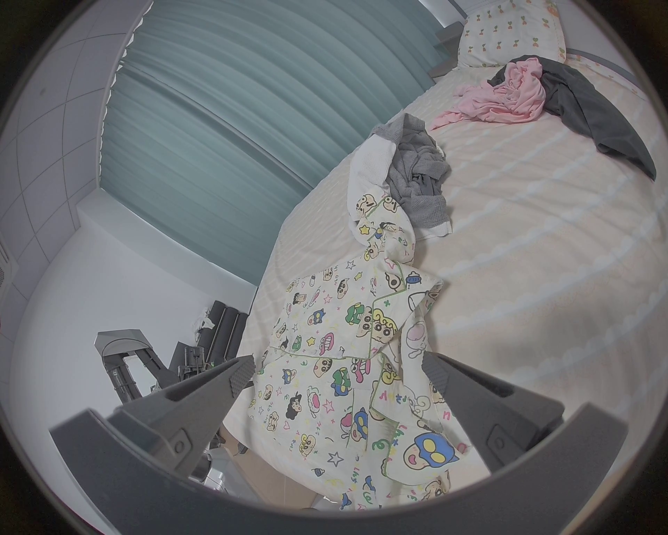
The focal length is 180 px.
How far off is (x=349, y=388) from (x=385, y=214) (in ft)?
1.008

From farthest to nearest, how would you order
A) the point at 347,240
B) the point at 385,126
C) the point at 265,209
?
the point at 265,209
the point at 347,240
the point at 385,126

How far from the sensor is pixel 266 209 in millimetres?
1640

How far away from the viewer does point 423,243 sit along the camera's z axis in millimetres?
300

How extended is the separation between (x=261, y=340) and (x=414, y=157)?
729mm

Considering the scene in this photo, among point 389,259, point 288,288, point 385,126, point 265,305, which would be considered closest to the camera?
point 389,259

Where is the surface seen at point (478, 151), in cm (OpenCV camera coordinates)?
(31.2, -24.9, 28.0)

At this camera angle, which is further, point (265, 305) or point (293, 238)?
point (293, 238)

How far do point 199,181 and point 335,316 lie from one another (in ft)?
6.143

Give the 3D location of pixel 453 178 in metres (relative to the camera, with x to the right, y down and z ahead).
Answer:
(0.249, -0.185, 0.308)

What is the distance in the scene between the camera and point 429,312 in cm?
23.3

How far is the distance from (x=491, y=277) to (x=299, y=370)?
0.395m

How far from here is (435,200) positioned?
0.836 ft

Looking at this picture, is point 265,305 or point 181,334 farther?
point 181,334

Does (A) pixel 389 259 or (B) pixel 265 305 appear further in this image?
(B) pixel 265 305

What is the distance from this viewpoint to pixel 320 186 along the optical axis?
1.160 meters

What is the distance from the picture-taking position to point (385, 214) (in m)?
0.318

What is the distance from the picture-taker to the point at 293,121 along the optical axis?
3.559 ft

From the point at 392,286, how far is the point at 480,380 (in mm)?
179

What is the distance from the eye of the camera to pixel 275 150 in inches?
48.78

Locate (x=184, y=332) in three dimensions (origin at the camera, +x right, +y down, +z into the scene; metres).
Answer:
(-1.799, 0.782, 1.710)

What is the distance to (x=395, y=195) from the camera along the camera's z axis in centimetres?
35.1

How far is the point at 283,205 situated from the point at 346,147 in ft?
2.493
